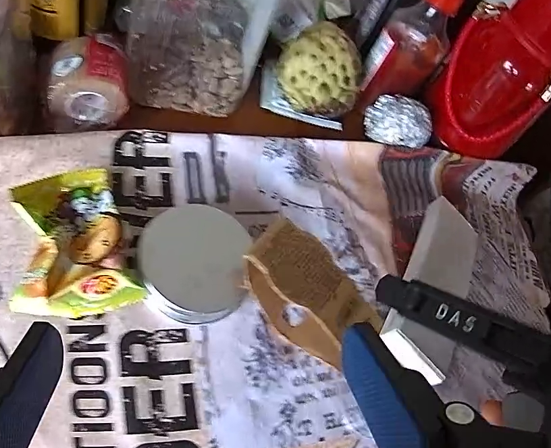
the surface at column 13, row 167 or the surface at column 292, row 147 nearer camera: The surface at column 13, row 167
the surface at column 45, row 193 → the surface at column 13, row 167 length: 2.7 cm
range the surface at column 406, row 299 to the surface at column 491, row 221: 22.5 cm
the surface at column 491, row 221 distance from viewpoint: 37.3 cm
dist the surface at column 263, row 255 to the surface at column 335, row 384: 9.6 cm
